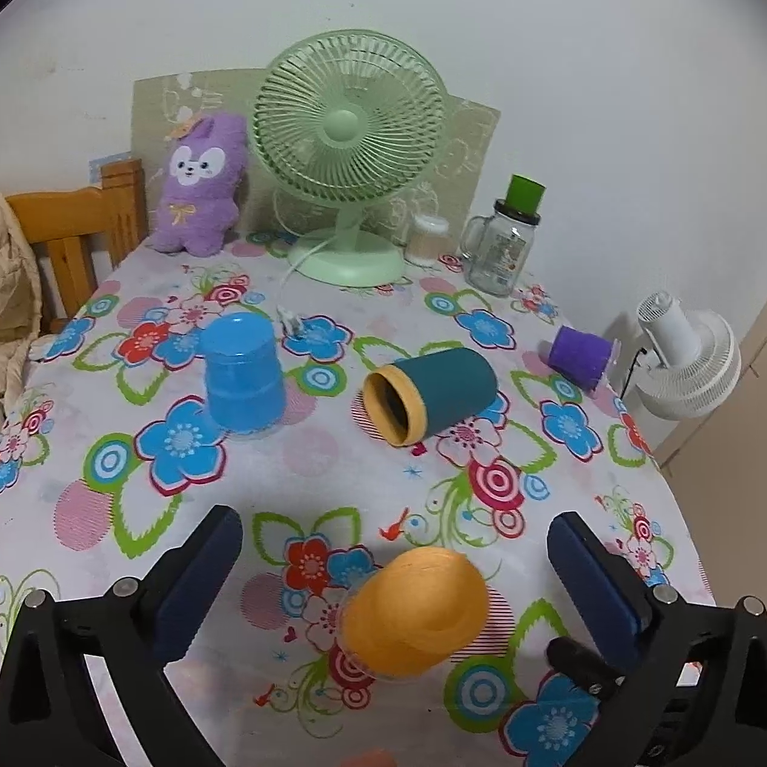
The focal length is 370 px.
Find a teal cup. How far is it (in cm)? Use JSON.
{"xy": [431, 392], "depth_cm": 28.4}
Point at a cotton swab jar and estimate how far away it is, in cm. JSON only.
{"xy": [428, 240], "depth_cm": 54.1}
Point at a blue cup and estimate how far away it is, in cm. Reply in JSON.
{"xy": [243, 374], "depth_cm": 24.3}
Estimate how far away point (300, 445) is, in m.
0.29
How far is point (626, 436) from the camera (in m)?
0.38
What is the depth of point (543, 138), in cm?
48.1
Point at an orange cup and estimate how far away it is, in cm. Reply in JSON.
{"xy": [415, 610], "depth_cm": 14.2}
